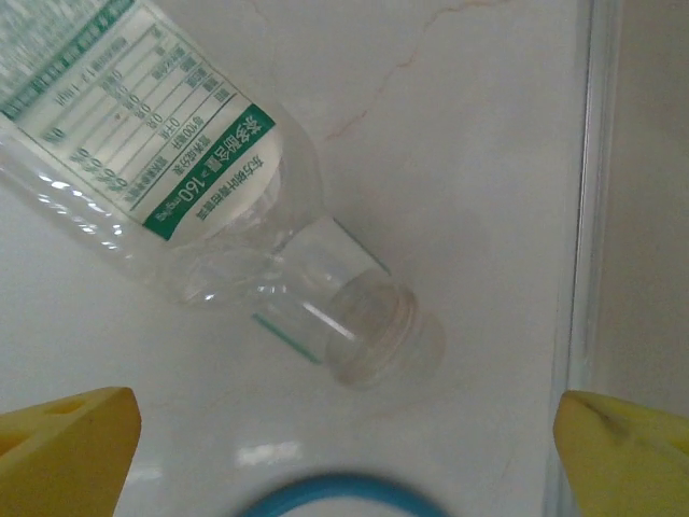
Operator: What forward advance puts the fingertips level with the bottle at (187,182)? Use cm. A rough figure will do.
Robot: Around 3 centimeters
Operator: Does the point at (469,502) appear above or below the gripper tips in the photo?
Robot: Below
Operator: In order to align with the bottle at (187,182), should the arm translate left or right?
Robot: Left
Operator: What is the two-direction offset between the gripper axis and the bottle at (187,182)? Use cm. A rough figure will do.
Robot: Left: 4 centimeters, then up: 4 centimeters
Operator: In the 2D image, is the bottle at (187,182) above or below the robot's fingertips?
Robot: Above
